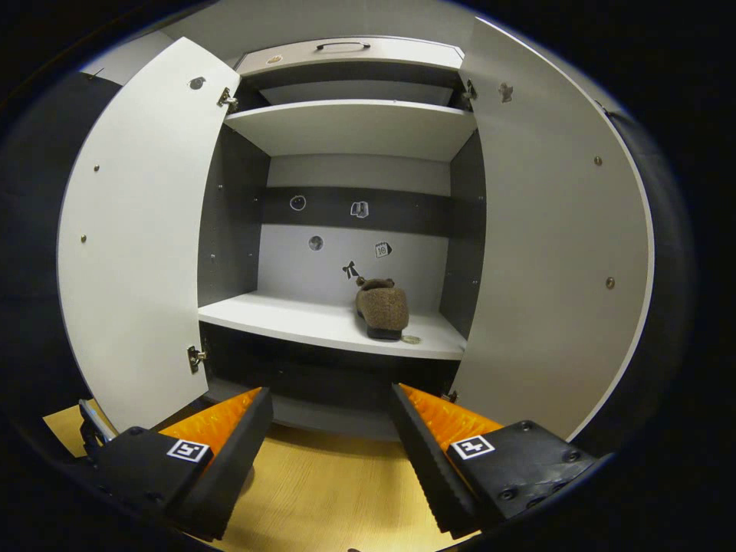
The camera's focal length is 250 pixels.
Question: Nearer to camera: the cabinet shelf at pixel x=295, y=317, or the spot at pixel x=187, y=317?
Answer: the spot at pixel x=187, y=317

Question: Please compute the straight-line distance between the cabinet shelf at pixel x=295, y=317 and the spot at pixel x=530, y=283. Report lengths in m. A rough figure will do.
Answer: about 0.40 meters

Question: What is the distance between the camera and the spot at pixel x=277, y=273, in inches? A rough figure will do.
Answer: about 25 inches

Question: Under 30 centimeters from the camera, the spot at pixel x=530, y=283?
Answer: yes

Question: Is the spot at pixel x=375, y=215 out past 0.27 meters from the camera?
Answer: yes

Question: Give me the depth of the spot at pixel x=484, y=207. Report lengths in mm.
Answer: about 381 millimeters

